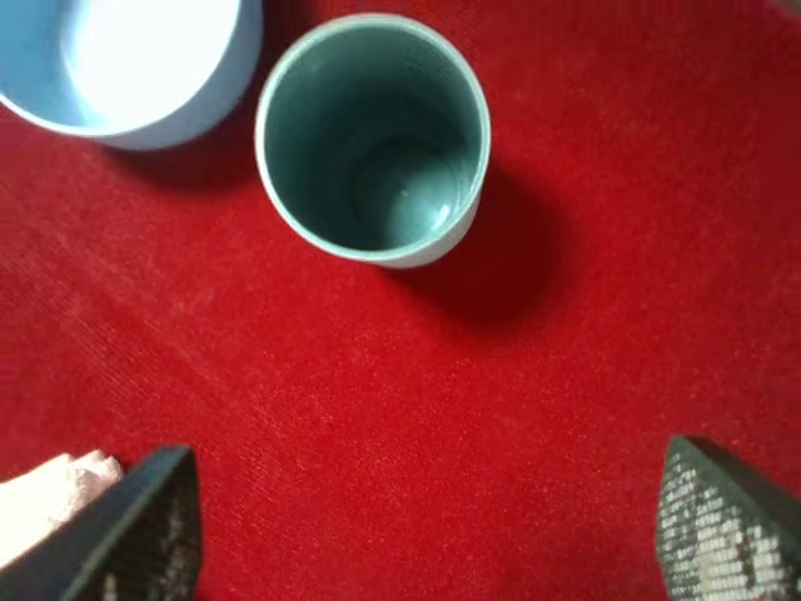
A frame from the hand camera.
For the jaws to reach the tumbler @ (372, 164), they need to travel 15mm to the left, 6mm up and 222mm forward.
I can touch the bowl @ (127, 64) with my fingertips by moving 122mm to the left, 44mm up and 248mm forward.
